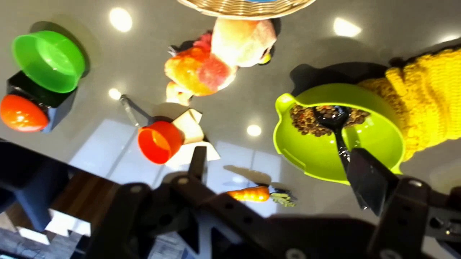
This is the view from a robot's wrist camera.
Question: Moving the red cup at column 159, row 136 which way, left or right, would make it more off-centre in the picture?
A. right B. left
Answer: B. left

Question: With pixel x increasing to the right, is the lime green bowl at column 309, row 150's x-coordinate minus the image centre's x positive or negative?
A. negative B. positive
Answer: B. positive

